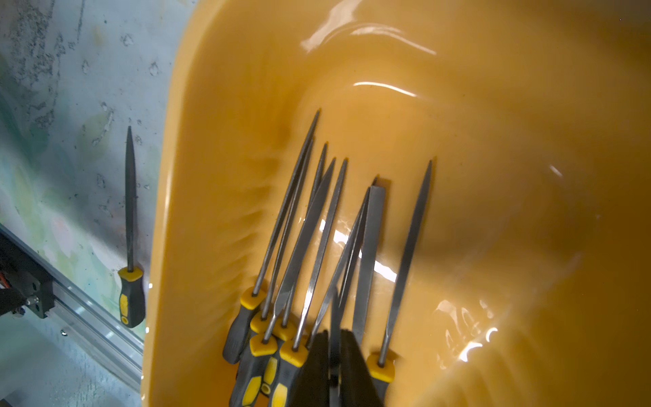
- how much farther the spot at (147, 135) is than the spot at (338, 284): 2.2 cm
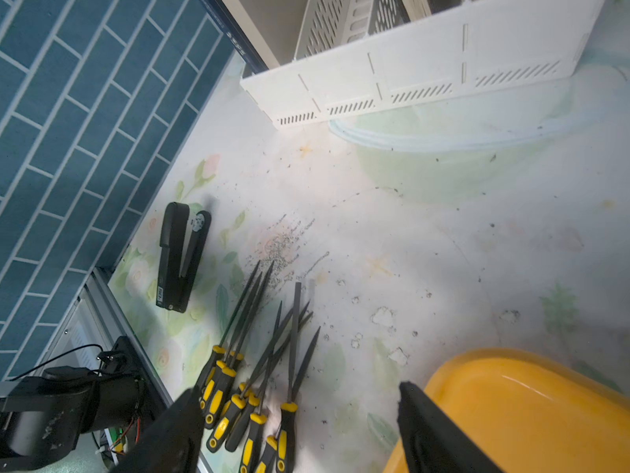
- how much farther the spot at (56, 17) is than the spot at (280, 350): 8.1 cm
